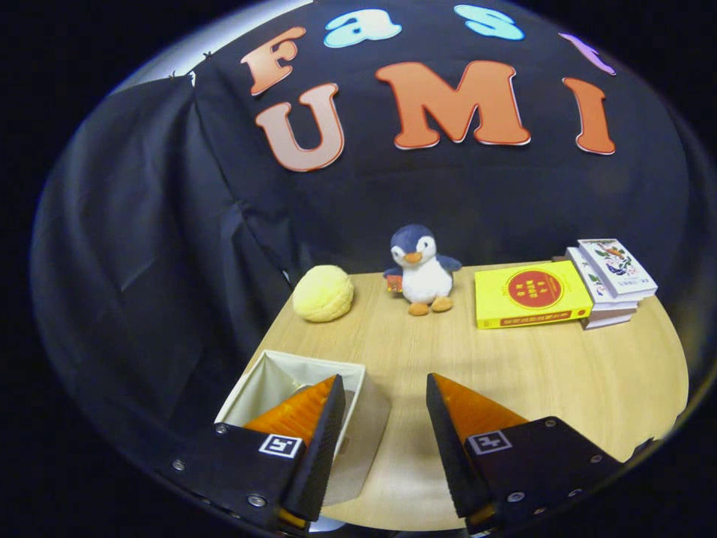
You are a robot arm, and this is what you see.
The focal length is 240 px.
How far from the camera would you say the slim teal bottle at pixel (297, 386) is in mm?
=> Not found
